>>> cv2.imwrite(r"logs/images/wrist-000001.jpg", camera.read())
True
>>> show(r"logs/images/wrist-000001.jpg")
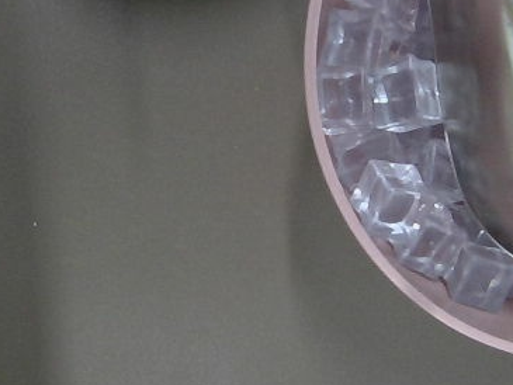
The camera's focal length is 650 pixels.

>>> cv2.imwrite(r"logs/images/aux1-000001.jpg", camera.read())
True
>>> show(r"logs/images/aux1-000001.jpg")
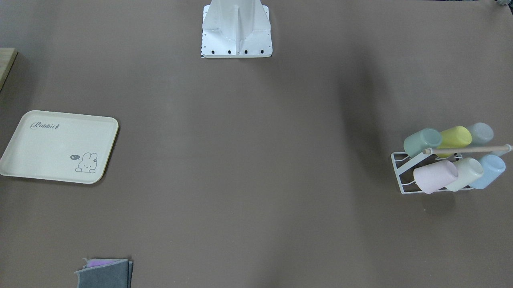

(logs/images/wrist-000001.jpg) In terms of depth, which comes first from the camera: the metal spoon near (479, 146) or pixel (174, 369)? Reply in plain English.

Comparing how far the metal spoon near (479, 146) and pixel (174, 369) are from the camera, the nearer is the metal spoon near (479, 146).

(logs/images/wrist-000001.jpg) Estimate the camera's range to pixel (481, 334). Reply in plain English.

Measured from the camera, pixel (481, 334) is 21.6 cm away.

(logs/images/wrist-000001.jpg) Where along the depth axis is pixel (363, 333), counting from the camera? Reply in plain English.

From the lens, pixel (363, 333) is about 31.2 cm away.

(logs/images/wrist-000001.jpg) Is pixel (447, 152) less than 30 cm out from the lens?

Yep

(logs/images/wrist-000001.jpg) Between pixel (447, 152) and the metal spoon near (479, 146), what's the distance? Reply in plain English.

The distance from pixel (447, 152) to the metal spoon near (479, 146) is 1.4 cm.

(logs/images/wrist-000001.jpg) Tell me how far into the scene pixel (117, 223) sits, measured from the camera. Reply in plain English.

The range from the camera to pixel (117, 223) is 29.6 cm.

